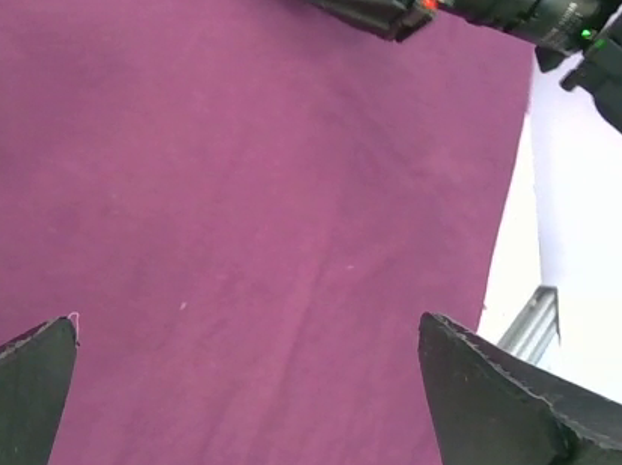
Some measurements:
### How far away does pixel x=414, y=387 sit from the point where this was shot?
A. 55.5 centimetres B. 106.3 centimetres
A

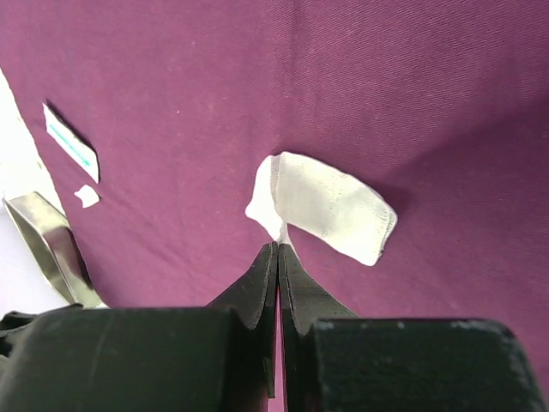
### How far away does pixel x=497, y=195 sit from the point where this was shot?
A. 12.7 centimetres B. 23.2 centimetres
A

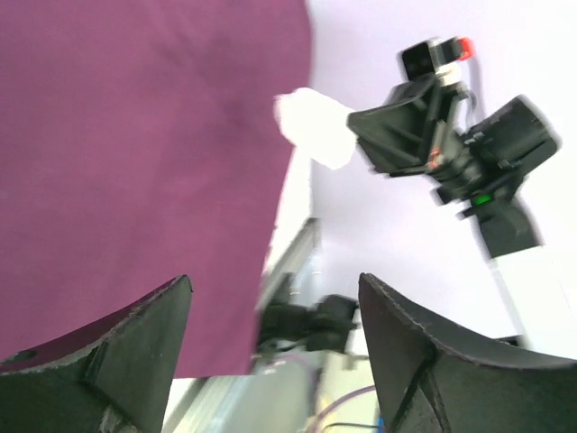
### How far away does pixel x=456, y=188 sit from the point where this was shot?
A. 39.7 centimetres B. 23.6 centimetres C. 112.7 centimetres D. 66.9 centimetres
A

